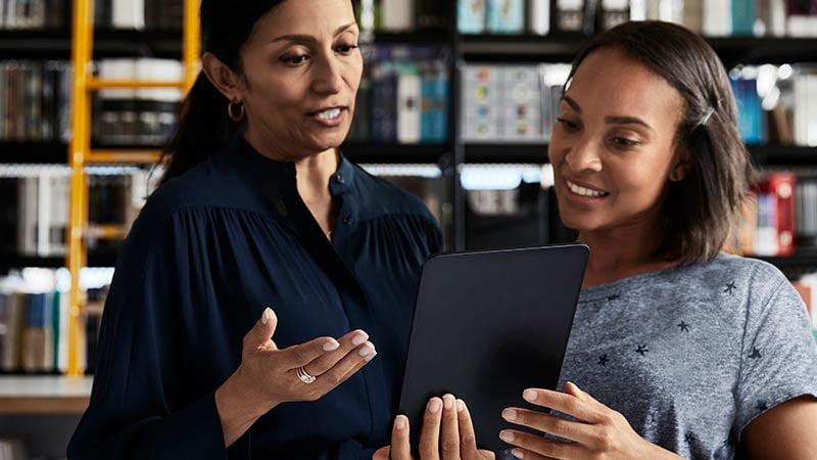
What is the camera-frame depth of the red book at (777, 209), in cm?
339.3
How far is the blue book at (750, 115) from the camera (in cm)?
338.5
